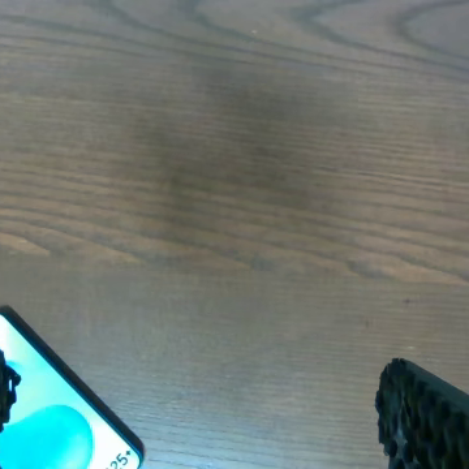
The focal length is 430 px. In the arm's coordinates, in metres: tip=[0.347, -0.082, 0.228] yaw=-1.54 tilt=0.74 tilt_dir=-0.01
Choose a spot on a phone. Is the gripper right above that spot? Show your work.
Phone: at (65, 434)
Spot straight below the gripper: (180, 364)
Error right in the image: about -0.081 m
Error up in the image: about -0.049 m
Image right, in the arm's axes = (cos(yaw), sin(yaw)) = (cos(-1.54), sin(-1.54)) = (0.031, -1.000)
Image up, in the arm's axes = (-sin(yaw), cos(yaw)) = (1.000, 0.031)
Move = error right * image right + error up * image up = -0.081 * (0.031, -1.000) + (-0.049) * (1.000, 0.031) = (-0.052, 0.079) m
Target = tip + move = (0.347, -0.082) + (-0.052, 0.079) = (0.295, -0.003) m
Length of the move = sqrt((-0.052)^2 + 0.079^2) = 0.095 m
Lined up (within 0.02 m)? 0.095 >= 0.02, so no
